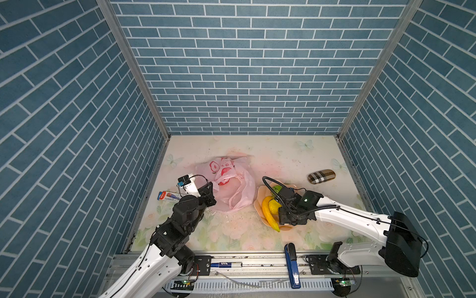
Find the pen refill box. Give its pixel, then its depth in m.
(161, 195), 0.942 m
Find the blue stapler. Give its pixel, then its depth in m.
(290, 248), 0.764 m
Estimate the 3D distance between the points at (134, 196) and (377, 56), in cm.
138.1
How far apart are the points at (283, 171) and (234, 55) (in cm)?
66.4
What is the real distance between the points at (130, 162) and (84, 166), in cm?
25.2
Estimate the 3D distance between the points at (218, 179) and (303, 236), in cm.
46.8
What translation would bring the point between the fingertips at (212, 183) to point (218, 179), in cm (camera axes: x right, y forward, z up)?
0.7, 11.7, -0.3
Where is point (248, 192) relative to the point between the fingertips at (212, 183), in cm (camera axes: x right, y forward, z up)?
14.7, 10.6, -6.0
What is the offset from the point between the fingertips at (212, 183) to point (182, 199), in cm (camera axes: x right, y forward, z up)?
-5.0, -19.7, -1.2
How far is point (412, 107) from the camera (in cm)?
73.2
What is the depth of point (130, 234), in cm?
87.4
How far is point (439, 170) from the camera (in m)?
0.63
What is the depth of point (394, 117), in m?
0.82
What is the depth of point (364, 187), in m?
1.04
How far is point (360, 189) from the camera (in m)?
1.03
